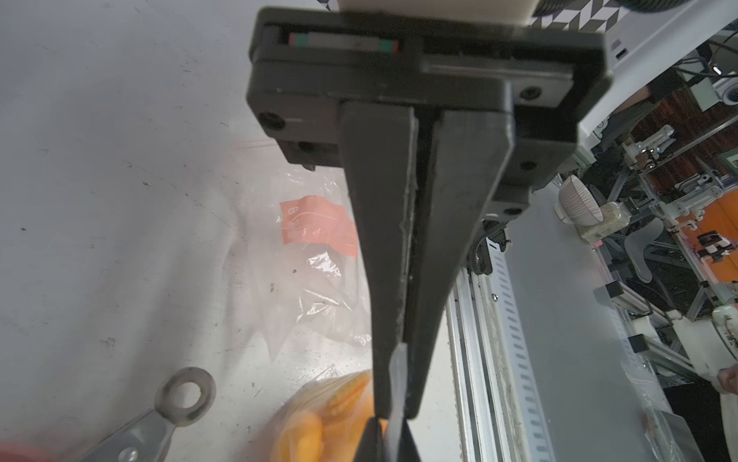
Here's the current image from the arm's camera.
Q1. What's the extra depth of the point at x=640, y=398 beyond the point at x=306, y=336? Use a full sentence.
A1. Along the depth axis, the point at x=640, y=398 lies beyond the point at x=306, y=336 by 27.5 centimeters.

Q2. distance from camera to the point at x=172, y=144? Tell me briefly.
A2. The point at x=172, y=144 is at a depth of 21.2 centimeters.

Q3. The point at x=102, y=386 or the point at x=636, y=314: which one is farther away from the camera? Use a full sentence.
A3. In this photo, of the point at x=102, y=386 and the point at x=636, y=314, the more distant one is the point at x=636, y=314.

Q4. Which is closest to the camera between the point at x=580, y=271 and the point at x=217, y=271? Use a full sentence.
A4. In this photo, of the point at x=580, y=271 and the point at x=217, y=271, the one closer to the camera is the point at x=217, y=271.

